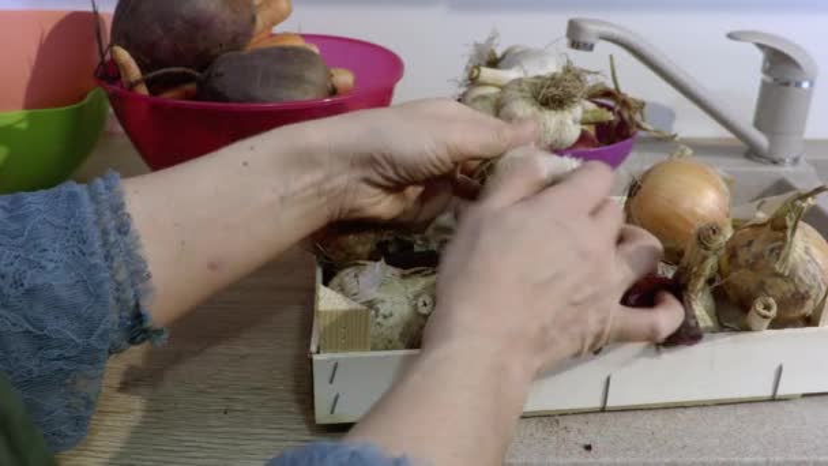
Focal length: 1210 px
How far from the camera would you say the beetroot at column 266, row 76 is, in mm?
957 mm
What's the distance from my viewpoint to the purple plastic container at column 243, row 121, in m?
0.961 m
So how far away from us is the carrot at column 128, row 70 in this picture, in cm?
98.1 cm
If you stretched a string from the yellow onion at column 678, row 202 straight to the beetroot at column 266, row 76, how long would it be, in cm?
33.6 cm
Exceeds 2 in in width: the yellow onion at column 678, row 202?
Yes
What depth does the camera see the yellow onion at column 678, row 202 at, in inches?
36.5 in
